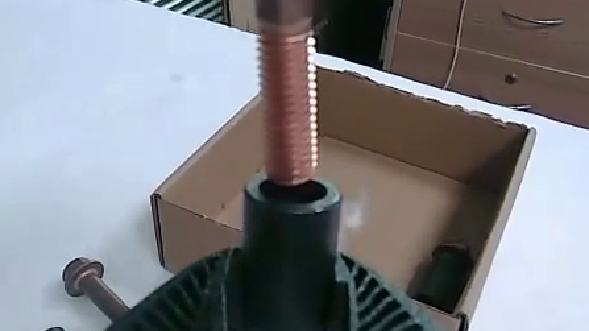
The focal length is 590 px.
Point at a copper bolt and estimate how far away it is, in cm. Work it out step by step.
Pixel: (83, 272)
Opposite edges: (73, 259), (107, 316)
Size in pixels = √((107 − 73)² + (316 − 259)²) = 66 px
True size ≈ 3.3 cm
Depth = focal length × true size ÷ size in pixels = 590 × 3.3 ÷ 66 = 29.5 cm
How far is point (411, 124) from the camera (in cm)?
37.0
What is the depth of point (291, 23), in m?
0.10
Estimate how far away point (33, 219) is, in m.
0.33
